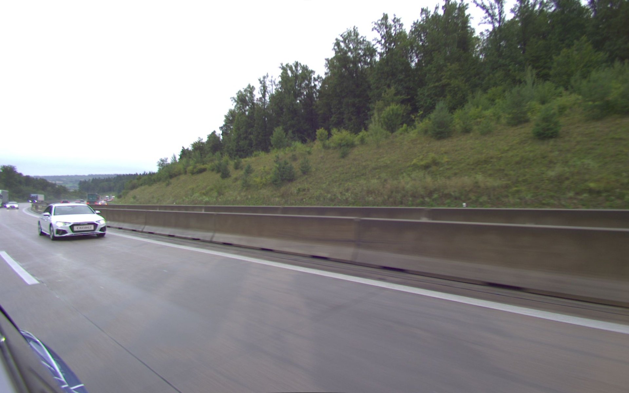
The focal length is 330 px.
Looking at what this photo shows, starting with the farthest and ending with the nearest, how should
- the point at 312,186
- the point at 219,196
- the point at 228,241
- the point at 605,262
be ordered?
the point at 219,196
the point at 312,186
the point at 228,241
the point at 605,262

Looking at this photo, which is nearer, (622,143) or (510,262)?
(510,262)

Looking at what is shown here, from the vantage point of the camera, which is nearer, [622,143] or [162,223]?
[162,223]

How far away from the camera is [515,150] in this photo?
101ft

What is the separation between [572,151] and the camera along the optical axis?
27.1 metres

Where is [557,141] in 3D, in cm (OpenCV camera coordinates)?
(2216, -470, 2925)

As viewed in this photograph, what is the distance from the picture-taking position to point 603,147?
1021 inches

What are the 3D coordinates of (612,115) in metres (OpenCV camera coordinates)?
(26.90, -6.90, 29.05)

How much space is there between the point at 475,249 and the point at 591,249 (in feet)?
5.05

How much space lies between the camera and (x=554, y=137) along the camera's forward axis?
29319mm

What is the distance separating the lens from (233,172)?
69.4m

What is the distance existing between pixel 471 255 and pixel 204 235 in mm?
9040

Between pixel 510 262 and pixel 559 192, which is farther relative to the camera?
pixel 559 192

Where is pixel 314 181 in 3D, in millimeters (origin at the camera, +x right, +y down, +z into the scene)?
(680, -1845, 44750)

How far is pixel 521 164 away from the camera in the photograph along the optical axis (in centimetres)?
2825

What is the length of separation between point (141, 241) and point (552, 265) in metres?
12.9

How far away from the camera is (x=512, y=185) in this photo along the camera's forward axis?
86.8ft

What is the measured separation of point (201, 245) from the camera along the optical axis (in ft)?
38.1

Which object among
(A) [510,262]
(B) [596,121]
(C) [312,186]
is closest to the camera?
(A) [510,262]

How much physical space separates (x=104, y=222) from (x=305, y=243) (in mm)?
16587

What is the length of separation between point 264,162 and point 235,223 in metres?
54.7

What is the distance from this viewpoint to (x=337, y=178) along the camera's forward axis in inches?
1660

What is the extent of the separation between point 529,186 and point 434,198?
7129 millimetres
